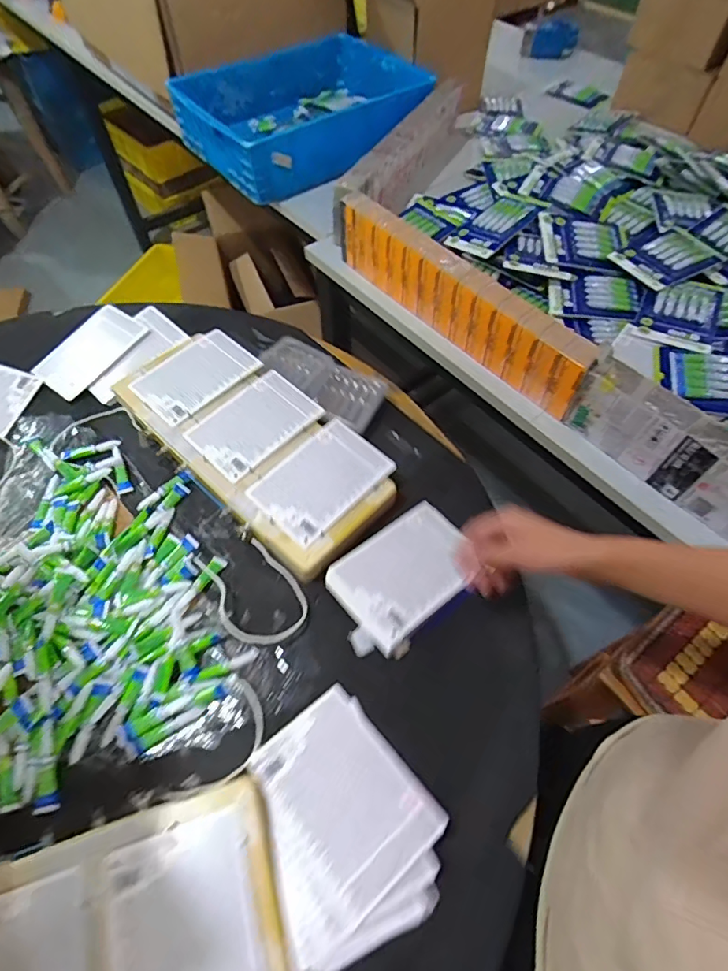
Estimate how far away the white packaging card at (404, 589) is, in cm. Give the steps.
Endpoints: (347, 613), (461, 533)
Real size ≈ 17.0 cm
Apparent size = √((461 - 347)² + (613 - 533)²) = 139 px
Focal length ≈ 490 px
Distance = focal length · real size / apparent size = 490 · 17.0 / 139 = 59.9 cm
